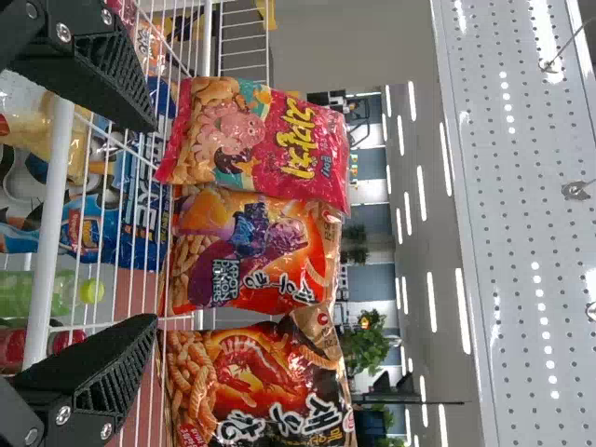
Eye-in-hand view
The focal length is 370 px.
Q1. hey which is further back, the spot at (x=272, y=192) or the spot at (x=361, y=319)
Reply in plain English.
A1. The spot at (x=361, y=319) is the farther one.

Q2. hey which is further back, the spot at (x=300, y=156) or the spot at (x=128, y=19)
Reply in plain English.
A2. The spot at (x=128, y=19) is the farther one.

Q3. hey which is further back, the spot at (x=346, y=54) or the spot at (x=553, y=215)
Reply in plain English.
A3. The spot at (x=346, y=54) is the farther one.

Q4. Estimate the camera's range to the spot at (x=38, y=27). Roughly is fine. Reply in plain English.
A4. The depth is 9 cm.

Q5. In three-dimensional space, how far apart are the spot at (x=553, y=215) and the spot at (x=272, y=192)? Roughly is fine. Reply in plain English.
A5. It's about 34 cm.

Q6. I need the actual distance from the spot at (x=346, y=54) to the spot at (x=300, y=156), not the on-screen one. Roughly is fine. Reply in plain English.
A6. I get 201 cm.

Q7. Tell me the distance between the spot at (x=38, y=27) and the spot at (x=361, y=319). Roughly is fine. Reply in plain English.
A7. The distance is about 761 cm.

